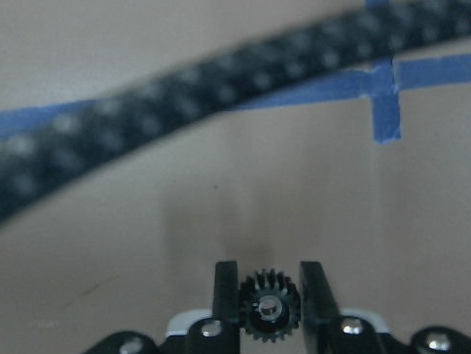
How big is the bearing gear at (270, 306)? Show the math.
Actual span ≈ 2.1 cm
Edges: (268, 271), (272, 341)
Apparent span = √((272 - 268)² + (341 - 271)²) = 70 px
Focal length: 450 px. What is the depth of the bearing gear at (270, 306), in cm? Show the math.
Depth = focal length × actual span / apparent span = 450 × 2.1 / 70 = 13.5 cm
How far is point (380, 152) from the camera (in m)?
0.16
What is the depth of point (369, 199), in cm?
16.4
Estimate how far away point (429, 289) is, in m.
0.17
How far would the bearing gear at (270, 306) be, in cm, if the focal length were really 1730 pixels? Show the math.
Depth = focal length × actual span / apparent span = 1730 × 2.1 / 70 = 51.9 cm
